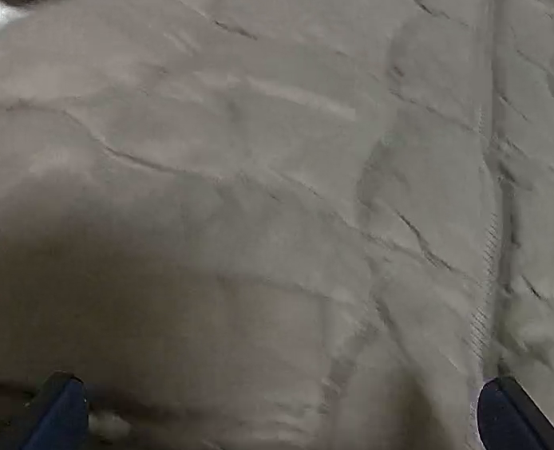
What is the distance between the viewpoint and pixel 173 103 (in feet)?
0.60

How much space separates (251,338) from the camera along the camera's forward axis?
133 mm

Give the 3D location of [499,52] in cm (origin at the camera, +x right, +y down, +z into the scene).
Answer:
(14.2, -11.2, 27.8)

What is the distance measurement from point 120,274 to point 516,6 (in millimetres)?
342

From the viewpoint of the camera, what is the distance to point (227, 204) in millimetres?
160

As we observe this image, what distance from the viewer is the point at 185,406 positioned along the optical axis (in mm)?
119

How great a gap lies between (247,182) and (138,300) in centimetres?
5.7

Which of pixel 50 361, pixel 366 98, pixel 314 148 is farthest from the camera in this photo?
pixel 366 98

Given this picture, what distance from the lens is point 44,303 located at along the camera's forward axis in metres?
0.13

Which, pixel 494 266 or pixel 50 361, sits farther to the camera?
pixel 494 266

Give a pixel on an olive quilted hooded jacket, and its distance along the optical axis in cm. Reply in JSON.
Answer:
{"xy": [251, 133], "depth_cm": 18.1}

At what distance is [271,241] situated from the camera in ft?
0.51

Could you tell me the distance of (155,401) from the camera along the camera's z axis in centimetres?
11.9

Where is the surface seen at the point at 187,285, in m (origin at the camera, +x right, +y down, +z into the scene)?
(-0.026, 0.017, 0.140)

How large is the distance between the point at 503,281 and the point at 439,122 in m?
0.08

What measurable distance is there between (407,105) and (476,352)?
120mm

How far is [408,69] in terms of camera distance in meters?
0.24

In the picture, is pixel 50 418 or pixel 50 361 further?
pixel 50 361
